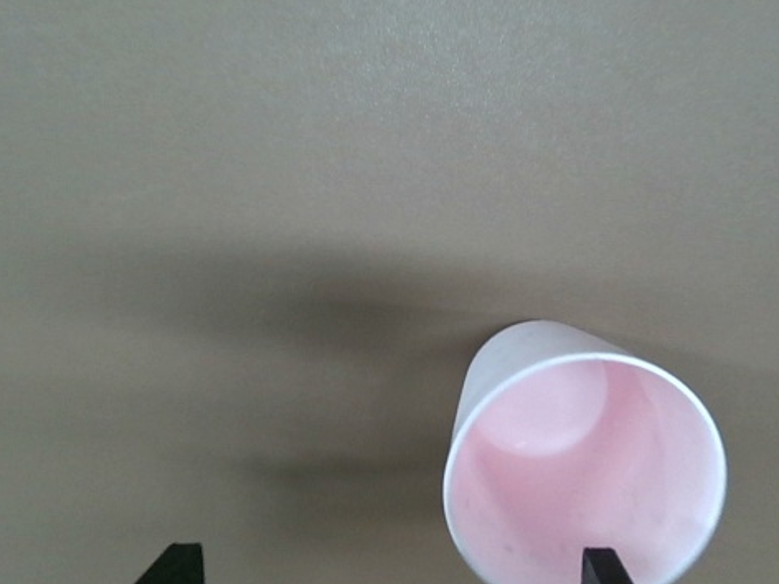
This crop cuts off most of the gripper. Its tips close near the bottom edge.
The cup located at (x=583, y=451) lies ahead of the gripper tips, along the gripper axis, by 76 millimeters.
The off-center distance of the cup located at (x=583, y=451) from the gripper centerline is 65 millimeters to the right.
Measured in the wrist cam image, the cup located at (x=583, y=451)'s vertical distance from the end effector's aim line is 6 millimeters up.
